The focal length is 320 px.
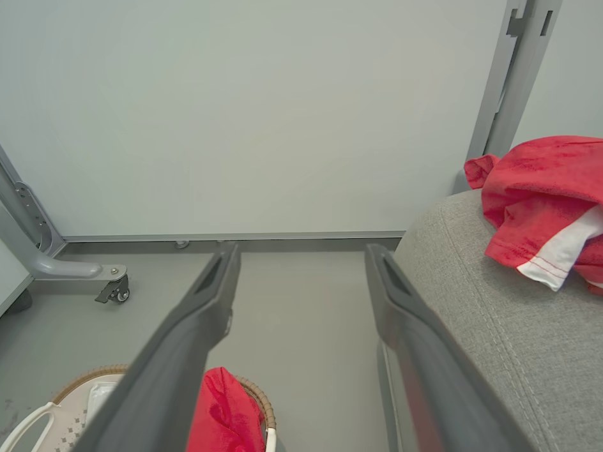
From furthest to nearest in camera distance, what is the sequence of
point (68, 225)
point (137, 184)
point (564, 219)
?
point (68, 225) → point (137, 184) → point (564, 219)

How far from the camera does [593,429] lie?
170 millimetres

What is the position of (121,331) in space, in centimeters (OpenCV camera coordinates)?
(-37.6, 22.0, 63.4)

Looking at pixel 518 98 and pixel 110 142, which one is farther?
pixel 110 142

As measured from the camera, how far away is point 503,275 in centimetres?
26.4

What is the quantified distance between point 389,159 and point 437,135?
94 millimetres

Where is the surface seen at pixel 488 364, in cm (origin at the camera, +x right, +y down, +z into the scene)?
(13.6, 10.1, 22.7)

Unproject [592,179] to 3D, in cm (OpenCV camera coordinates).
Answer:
(19.8, -3.1, 21.2)

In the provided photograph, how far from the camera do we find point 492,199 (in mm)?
305

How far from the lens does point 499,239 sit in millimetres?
267

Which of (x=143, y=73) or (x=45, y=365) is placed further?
(x=45, y=365)

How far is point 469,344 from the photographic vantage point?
9.74 inches

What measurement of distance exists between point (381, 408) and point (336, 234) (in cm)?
36.6

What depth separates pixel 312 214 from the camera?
2.319 ft

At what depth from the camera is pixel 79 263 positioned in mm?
666

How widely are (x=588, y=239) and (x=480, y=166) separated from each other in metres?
0.209

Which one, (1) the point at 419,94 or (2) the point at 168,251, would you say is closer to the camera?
(1) the point at 419,94

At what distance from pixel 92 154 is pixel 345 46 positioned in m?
0.539

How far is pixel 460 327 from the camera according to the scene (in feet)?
0.858

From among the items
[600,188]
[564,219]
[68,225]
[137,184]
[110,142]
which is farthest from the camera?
[68,225]

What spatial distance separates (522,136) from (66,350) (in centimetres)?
97.8

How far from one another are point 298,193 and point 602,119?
573 mm

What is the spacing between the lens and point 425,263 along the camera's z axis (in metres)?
0.336
